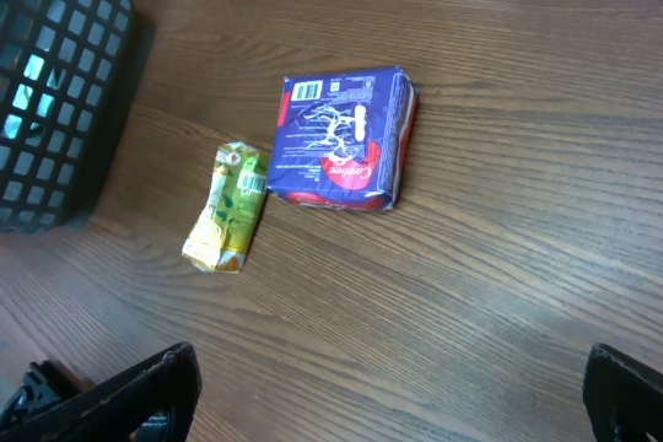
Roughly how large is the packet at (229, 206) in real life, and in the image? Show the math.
Actual span ≈ 13.5 cm
Edges: (208, 271), (249, 146)
Span in pixels = √((249 - 208)² + (271 - 146)²) = 132 px
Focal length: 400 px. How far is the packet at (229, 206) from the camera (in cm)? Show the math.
Distance = focal length × actual span / span in pixels = 400 × 13.5 / 132 = 40.9 cm
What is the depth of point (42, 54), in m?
0.466
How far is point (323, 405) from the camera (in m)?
0.367
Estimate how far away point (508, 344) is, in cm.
31.7
